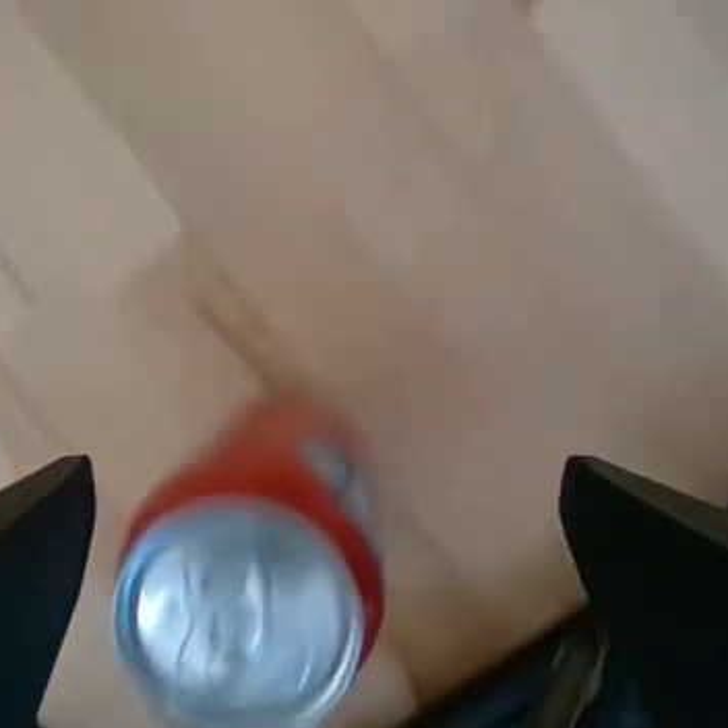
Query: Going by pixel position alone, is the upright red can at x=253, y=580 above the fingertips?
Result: no
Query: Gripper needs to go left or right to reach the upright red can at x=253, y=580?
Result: left
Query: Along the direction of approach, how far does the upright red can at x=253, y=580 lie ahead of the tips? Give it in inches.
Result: about 1 inch
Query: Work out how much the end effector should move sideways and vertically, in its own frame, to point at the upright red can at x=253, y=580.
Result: 1.6 cm left / 4.0 cm down
